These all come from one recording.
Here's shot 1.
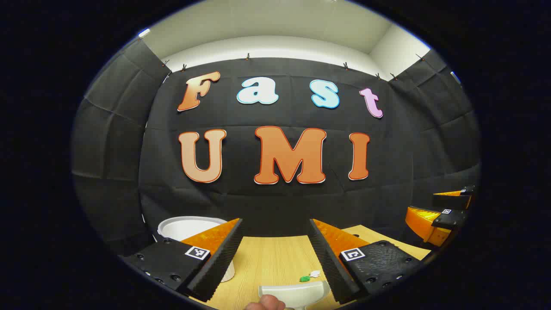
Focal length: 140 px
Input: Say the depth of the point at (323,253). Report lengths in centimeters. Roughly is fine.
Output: Approx. 7 cm
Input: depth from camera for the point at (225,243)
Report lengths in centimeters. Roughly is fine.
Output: Approx. 8 cm
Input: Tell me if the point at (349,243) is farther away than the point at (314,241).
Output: No
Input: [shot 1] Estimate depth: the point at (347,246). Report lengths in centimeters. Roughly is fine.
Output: Approx. 7 cm
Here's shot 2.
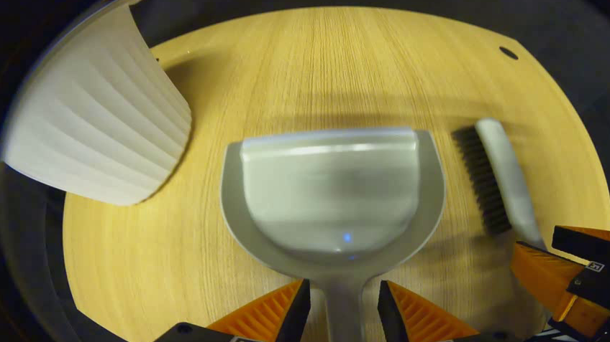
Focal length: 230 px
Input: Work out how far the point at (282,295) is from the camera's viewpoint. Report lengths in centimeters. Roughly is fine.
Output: Approx. 11 cm
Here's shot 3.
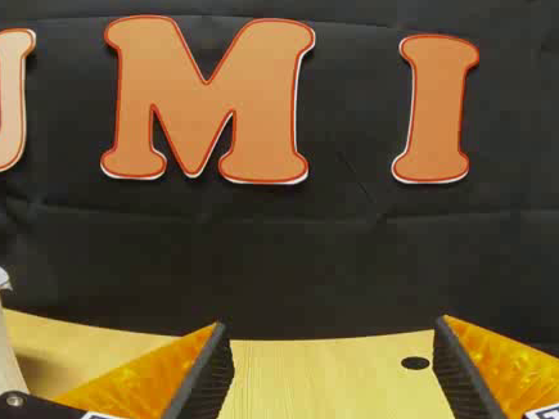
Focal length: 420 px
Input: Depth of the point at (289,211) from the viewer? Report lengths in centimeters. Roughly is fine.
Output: Approx. 75 cm
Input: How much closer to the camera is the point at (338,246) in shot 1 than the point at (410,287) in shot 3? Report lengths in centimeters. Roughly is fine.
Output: 72 cm
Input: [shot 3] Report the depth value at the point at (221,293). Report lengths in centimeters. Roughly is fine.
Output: Approx. 78 cm
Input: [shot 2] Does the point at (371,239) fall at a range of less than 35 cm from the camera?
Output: Yes
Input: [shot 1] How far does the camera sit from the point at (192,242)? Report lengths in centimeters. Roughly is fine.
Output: Approx. 7 cm
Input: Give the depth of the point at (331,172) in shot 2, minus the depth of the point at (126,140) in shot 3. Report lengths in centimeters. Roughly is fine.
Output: -53 cm
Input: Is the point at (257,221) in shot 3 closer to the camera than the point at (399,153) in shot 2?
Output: No
